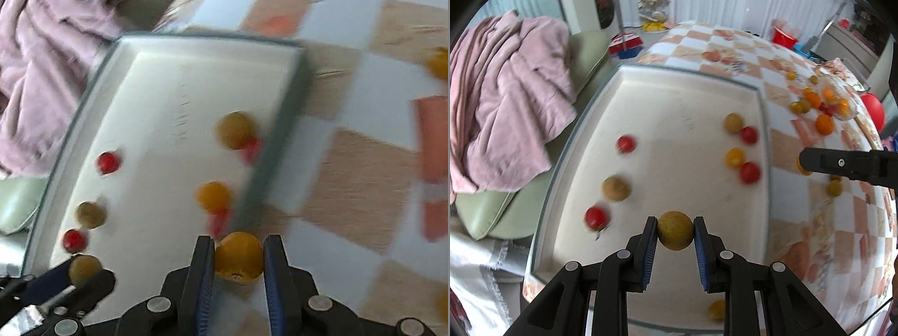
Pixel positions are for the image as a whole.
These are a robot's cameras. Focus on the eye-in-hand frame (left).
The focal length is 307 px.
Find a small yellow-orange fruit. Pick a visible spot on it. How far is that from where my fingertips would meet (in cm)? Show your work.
Where the fingertips would meet: at (239, 253), depth ≈ 12.9 cm
Small yellow-orange fruit: at (238, 257), depth ≈ 11.4 cm
Forward = object depth − fingertip depth = 11.4 − 12.9 = -1.5 cm
Right of the fingertips ≈ 0.0 cm
Down from the fingertips ≈ -0.2 cm
Distance = √(forward² + right² + down²) = √((-1.5)² + 0.0² + (-0.2)²) = 1.5 cm
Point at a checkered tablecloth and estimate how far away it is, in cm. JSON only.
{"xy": [345, 28], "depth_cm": 21.8}
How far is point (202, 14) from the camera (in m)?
0.299
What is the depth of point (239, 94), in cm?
23.7
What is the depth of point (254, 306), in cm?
18.6
